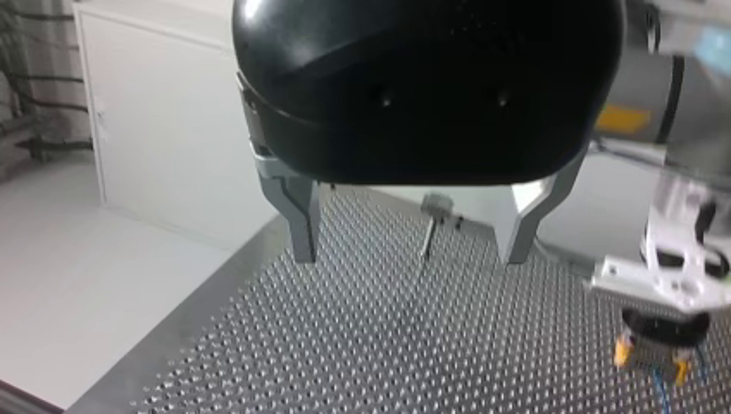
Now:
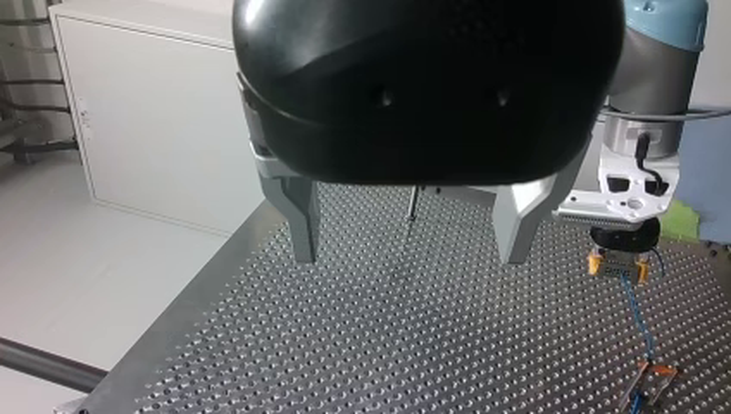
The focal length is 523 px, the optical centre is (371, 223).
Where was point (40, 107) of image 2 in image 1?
[60, 105]
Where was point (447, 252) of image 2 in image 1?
[463, 299]
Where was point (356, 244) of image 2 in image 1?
[361, 280]
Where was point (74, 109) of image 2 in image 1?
[92, 109]
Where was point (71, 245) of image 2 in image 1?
[73, 248]
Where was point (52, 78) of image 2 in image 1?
[73, 76]
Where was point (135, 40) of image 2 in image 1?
[157, 44]
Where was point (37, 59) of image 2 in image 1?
[60, 56]
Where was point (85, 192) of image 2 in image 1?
[95, 194]
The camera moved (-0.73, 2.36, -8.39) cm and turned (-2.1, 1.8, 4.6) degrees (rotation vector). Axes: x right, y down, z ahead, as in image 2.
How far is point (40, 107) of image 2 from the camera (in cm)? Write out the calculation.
In image 1: (60, 105)
Lens distortion: small
Corrected for the turn = (60, 105) rotated by (2.1, -1.8, -4.6) degrees = (25, 109)
Parallax in x = 25 − 40 = -15 px
Pixels from centre = 25 − 371 = -346 px
Depth = (focal length × move right − pixels from centre × move ahead) / parallax = (523 × (-0.73) − (-346) × (-8.39)) / (-15) = (-381.79 − 2902.94) / (-15) = -3284.73 / (-15) = 219.0 cm
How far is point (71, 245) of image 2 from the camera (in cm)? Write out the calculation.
In image 1: (73, 248)
Lens distortion: small
Corrected for the turn = (73, 248) rotated by (2.1, -1.8, -4.6) degrees = (54, 254)
Parallax in x = 54 − 71 = -17 px
Pixels from centre = 54 − 371 = -317 px
Depth = (focal length × move right − pixels from centre × move ahead) / parallax = (523 × (-0.73) − (-317) × (-8.39)) / (-17) = (-381.79 − 2659.63) / (-17) = -3041.42 / (-17) = 178.9 cm
